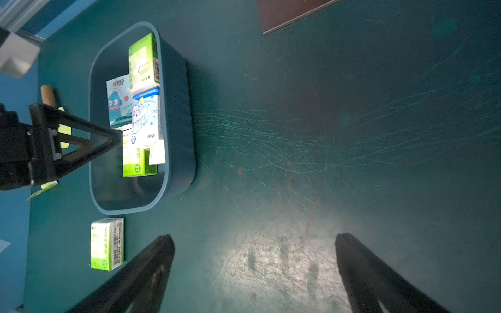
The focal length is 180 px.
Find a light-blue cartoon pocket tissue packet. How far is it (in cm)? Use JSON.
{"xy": [147, 134], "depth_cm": 24.3}
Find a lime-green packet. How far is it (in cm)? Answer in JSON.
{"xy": [107, 228], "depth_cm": 30.3}
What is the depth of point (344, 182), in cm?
19.4
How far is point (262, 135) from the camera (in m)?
0.236
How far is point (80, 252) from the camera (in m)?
0.370
